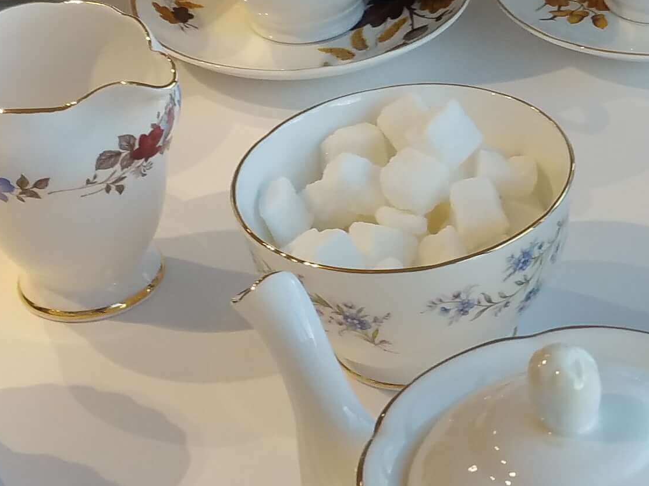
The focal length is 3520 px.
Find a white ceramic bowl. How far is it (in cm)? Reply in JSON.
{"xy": [429, 296], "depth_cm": 111.3}
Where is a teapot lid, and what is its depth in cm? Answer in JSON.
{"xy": [569, 467], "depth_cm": 89.2}
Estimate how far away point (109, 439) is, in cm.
115.8
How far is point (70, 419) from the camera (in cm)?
116.9
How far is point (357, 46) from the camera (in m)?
1.327
